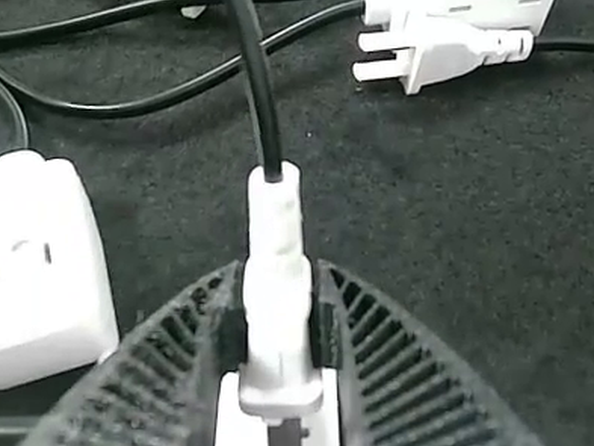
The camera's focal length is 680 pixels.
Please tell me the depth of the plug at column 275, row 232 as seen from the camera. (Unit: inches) 4.4 inches
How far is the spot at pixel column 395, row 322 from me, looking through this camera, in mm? 109 millimeters
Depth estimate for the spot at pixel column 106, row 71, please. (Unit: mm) 212 millimeters
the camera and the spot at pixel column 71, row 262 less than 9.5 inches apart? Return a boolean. true
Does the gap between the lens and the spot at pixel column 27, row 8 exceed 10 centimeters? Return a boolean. true
